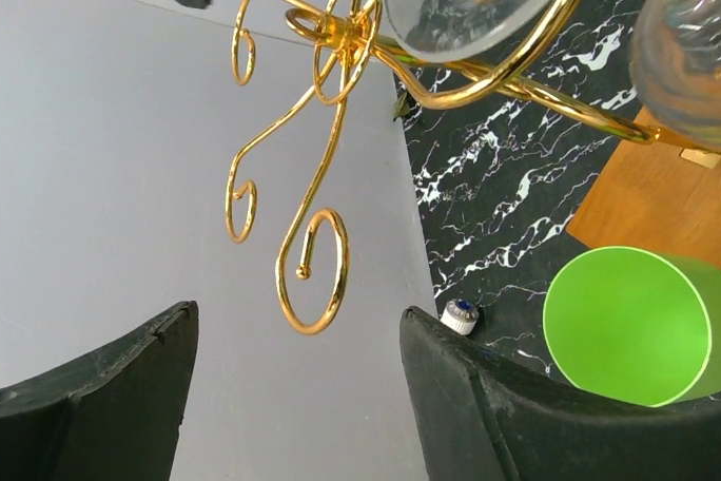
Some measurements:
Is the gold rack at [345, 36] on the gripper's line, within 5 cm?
Yep.
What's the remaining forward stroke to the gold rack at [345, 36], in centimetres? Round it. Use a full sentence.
The gripper's remaining advance to be level with the gold rack at [345, 36] is 12 cm.
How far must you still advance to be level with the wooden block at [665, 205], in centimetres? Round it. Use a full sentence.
The fingertips would draw even with the wooden block at [665, 205] after a forward move of 17 cm.
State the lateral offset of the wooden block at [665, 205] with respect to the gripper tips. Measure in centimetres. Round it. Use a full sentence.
Taken left-right from the claw, the wooden block at [665, 205] is located 28 cm right.
